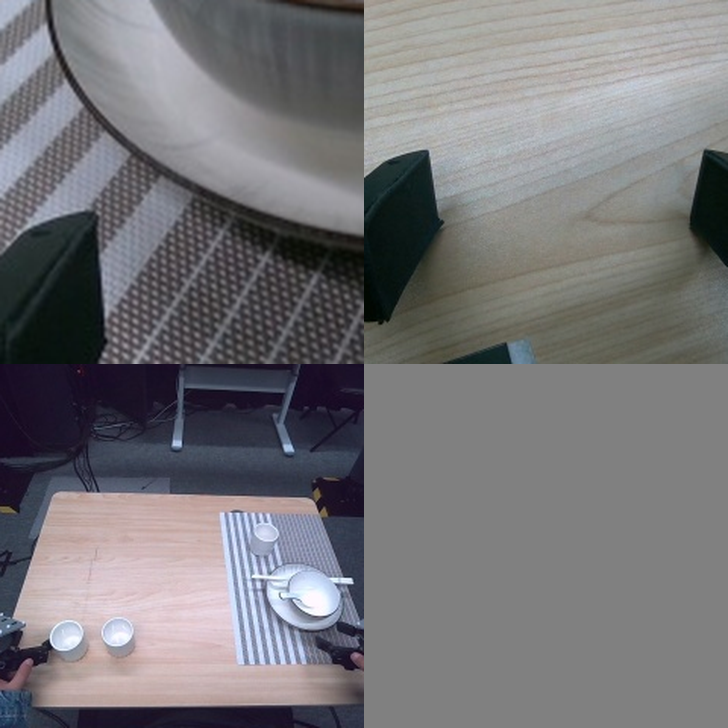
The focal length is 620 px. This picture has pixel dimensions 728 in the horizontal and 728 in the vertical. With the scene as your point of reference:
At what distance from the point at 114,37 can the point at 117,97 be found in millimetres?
29

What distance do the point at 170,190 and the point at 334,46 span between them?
0.072 meters

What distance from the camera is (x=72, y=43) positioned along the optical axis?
15.5 cm

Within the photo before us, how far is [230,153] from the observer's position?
156 millimetres

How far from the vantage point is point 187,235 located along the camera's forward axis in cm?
15.3

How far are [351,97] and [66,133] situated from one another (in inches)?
3.66

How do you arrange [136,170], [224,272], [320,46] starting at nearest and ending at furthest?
[320,46]
[224,272]
[136,170]

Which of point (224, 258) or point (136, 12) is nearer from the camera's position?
point (224, 258)

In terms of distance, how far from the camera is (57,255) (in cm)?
8.3

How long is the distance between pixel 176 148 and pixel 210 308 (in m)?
0.039

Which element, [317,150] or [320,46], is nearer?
[320,46]

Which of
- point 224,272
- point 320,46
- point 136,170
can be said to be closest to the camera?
point 320,46

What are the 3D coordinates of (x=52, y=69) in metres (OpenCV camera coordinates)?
(-0.039, -0.034, 0.195)

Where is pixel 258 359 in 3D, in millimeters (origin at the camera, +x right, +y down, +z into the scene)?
(17, 39, 132)

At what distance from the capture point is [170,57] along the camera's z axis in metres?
0.180

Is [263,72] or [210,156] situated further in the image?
[210,156]

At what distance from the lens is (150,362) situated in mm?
136

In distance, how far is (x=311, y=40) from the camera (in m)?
0.101

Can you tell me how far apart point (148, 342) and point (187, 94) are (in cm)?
7.0

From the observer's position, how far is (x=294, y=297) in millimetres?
139

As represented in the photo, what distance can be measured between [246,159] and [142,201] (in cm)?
2.9

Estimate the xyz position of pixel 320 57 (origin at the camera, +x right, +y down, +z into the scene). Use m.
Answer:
(0.024, -0.021, 0.104)

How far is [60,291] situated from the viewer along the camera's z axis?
80mm
